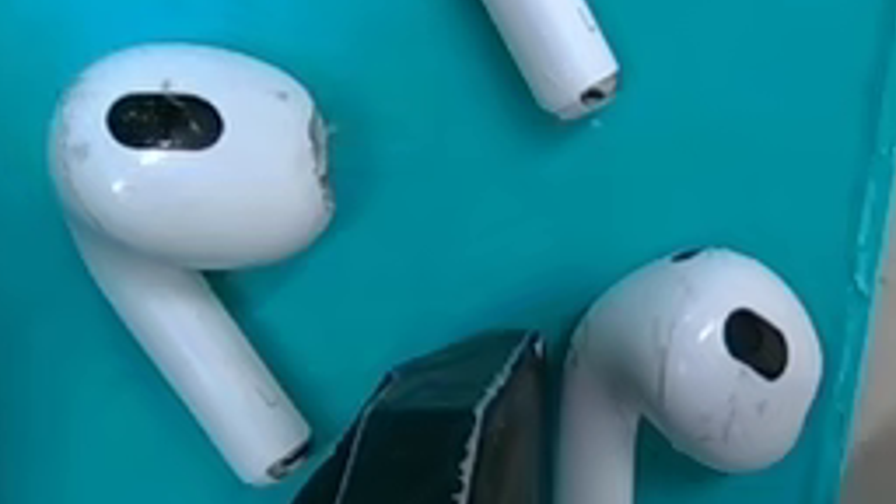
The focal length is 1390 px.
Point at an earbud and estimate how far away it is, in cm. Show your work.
Position in the image: (187, 148)
Opposite edges: (190, 47), (190, 411)
Size in the image = 411 - 47 = 364 px
True size ~ 2.5 cm
Distance from the camera = focal length * true size / size in the image = 1390 * 2.5 / 364 = 9.5 cm
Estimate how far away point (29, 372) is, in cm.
10.0
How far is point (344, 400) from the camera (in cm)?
10.2
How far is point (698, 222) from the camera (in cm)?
10.4
